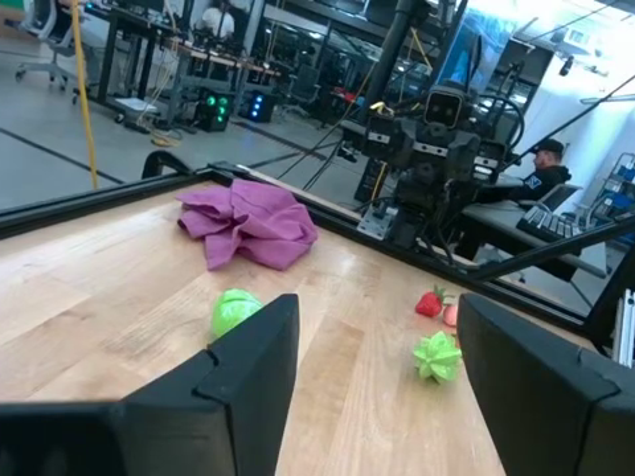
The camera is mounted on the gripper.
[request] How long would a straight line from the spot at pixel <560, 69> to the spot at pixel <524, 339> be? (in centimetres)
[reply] 444.7
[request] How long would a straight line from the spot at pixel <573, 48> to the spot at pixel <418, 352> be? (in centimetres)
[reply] 429.7
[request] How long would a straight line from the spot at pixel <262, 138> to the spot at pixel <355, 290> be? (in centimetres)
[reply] 411.3
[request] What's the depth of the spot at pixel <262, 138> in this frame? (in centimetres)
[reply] 448.7
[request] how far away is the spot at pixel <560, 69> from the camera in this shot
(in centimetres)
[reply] 367.2
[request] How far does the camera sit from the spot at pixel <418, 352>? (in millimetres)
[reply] 431
